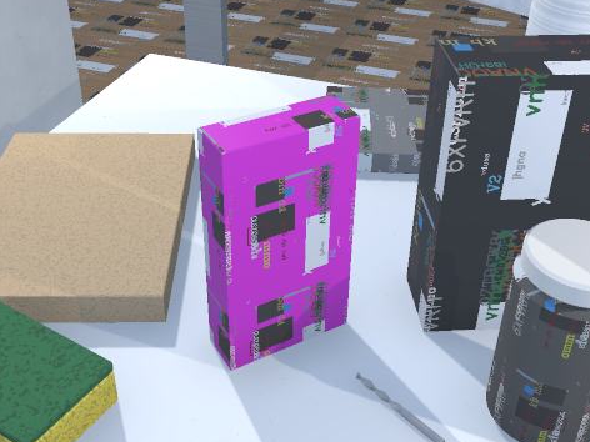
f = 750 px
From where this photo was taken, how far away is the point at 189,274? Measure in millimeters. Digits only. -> 592
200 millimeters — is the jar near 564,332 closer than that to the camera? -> no
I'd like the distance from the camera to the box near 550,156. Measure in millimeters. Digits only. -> 463
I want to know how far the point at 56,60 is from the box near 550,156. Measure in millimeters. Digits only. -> 691
